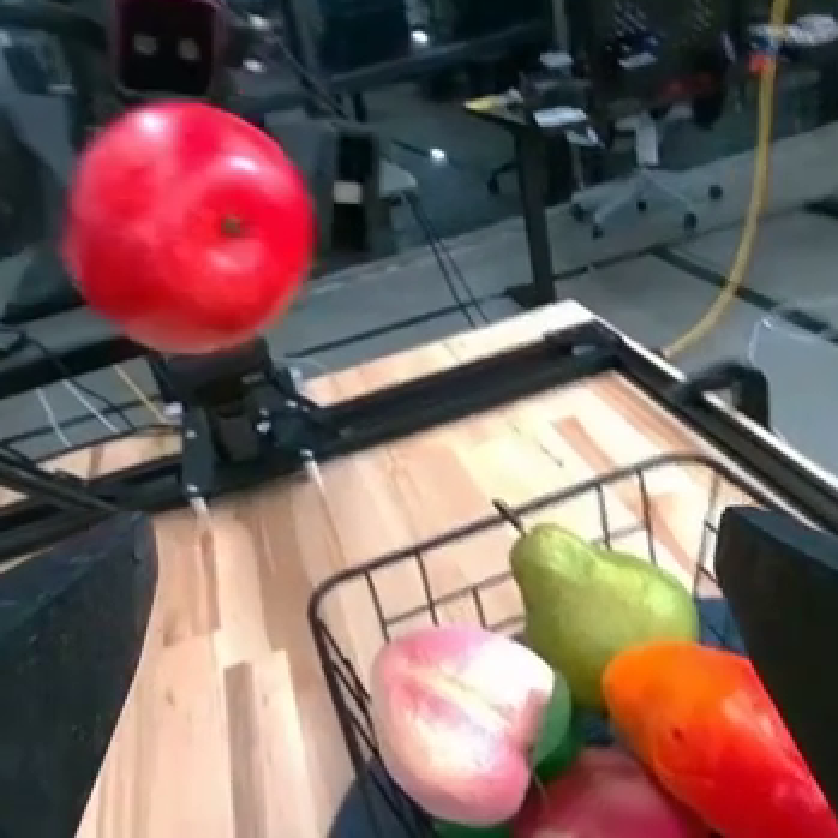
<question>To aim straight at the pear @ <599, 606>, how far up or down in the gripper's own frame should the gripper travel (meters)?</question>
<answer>Moving 0.153 m down aligns it.</answer>
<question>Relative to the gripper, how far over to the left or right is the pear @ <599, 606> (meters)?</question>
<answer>Roughly 0.090 m right.</answer>
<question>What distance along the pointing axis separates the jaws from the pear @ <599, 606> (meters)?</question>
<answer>0.201 m or so.</answer>
